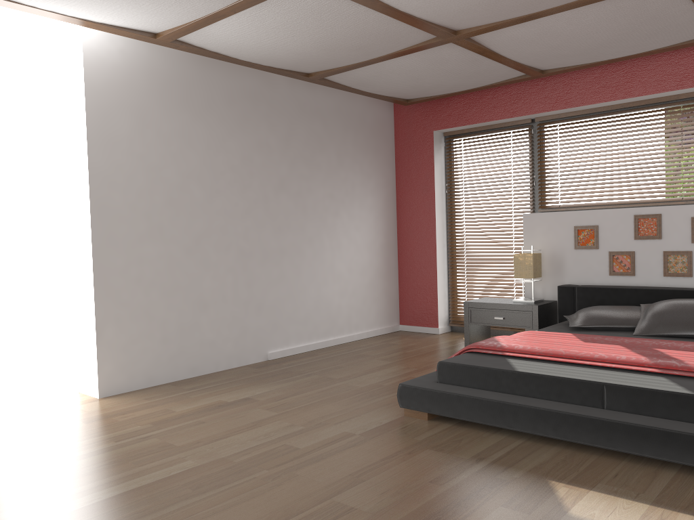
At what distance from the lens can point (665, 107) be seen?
16.3 ft

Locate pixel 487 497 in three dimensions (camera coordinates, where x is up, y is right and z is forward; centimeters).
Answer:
(-93, 55, 234)

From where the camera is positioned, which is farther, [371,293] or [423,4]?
[371,293]

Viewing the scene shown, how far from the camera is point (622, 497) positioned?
7.54 ft

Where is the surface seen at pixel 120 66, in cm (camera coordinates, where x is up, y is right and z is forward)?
(134, -156, 415)

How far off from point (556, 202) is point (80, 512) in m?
4.64

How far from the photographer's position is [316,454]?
9.39 ft

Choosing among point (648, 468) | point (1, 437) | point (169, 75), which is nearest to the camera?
point (648, 468)

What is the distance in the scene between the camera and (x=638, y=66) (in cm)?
487

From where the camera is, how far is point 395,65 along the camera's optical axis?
15.3 ft

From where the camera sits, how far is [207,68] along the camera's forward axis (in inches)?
184

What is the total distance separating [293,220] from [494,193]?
2035 millimetres

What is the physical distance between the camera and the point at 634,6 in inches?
141

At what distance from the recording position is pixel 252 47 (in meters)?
4.08

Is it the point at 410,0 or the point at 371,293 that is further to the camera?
the point at 371,293

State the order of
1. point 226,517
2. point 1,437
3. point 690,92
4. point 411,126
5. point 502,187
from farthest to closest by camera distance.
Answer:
point 411,126 > point 502,187 > point 690,92 > point 1,437 > point 226,517

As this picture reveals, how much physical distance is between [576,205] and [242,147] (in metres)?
3.00

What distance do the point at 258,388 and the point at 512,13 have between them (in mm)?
2931

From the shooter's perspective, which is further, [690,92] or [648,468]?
[690,92]

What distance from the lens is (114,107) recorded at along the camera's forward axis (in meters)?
4.12

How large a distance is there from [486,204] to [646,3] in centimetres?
266

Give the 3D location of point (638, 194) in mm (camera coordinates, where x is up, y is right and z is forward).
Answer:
(558, 2490, 5130)

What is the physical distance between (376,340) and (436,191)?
1.65m
